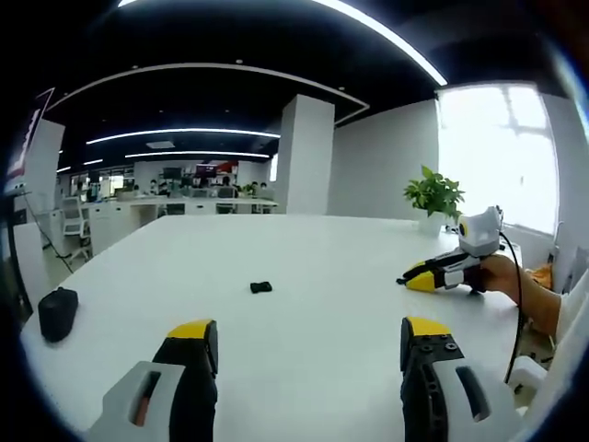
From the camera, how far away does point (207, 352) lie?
73 millimetres

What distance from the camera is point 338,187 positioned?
13.156ft

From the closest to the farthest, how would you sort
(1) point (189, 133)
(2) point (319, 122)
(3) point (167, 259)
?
(3) point (167, 259), (2) point (319, 122), (1) point (189, 133)

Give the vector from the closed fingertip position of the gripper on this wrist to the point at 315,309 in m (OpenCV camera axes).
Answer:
(0.017, 0.046, 0.104)

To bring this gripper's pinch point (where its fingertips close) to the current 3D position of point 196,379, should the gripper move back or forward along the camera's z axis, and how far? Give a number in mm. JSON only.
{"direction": "back", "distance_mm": 75}

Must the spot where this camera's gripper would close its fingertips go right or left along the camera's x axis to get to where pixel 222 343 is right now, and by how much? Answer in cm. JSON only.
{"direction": "left", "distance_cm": 7.4}

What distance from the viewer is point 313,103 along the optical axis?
9.281ft

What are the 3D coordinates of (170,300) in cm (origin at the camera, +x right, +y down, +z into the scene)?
(-17.1, 8.8, 19.7)

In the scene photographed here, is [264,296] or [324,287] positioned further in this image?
[324,287]

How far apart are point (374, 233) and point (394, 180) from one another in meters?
2.332

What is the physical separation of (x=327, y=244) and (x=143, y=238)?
1.795 feet

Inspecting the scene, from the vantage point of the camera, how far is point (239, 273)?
31.4 centimetres

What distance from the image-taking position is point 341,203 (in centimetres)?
389.9

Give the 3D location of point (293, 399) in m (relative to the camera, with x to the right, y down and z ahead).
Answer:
(-0.008, 0.120, 0.102)

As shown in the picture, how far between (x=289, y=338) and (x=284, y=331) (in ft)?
0.035

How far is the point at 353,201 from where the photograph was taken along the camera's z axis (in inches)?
139.92

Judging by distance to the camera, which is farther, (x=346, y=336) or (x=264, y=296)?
(x=264, y=296)

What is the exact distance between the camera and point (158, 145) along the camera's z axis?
400.5cm

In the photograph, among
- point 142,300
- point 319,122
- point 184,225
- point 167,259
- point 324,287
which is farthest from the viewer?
point 319,122

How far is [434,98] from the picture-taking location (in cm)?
180.8

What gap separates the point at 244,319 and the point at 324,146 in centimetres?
327.8

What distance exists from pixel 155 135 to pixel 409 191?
230.56 inches

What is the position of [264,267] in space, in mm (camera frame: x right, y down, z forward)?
(-72, 64, 349)

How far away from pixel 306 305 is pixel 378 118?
3.630 meters

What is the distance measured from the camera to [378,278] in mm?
333

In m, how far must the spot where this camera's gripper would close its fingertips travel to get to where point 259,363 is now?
0.070

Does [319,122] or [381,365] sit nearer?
[381,365]
